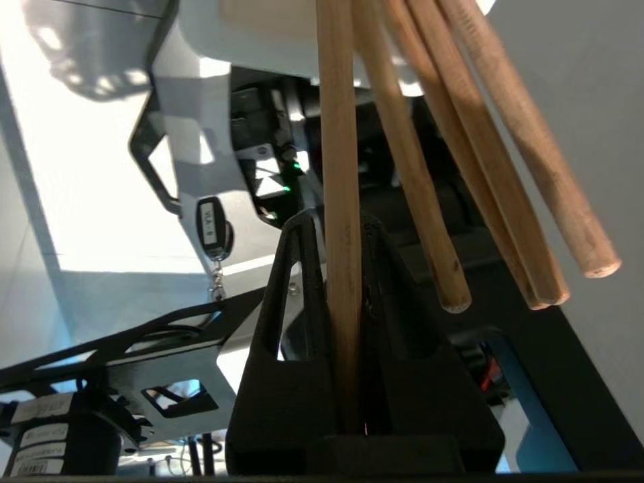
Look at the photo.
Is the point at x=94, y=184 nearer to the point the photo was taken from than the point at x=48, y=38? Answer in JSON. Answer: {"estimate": false}
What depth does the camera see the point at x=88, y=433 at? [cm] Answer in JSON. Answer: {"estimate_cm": 34.7}
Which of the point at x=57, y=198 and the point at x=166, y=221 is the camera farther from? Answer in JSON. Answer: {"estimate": "point at x=166, y=221"}
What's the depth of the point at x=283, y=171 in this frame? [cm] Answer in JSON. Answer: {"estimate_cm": 65.5}
